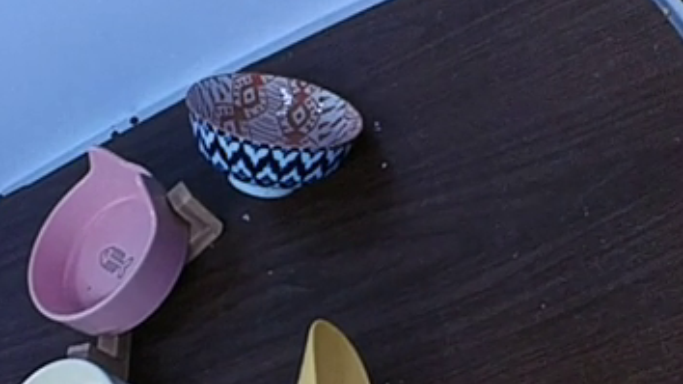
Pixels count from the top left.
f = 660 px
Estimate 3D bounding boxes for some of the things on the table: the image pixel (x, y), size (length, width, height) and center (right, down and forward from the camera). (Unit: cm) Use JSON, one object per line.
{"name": "wooden block", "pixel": [205, 226], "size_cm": [3.3, 1.8, 4.6], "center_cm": [-10.4, 2.3, 44.9]}

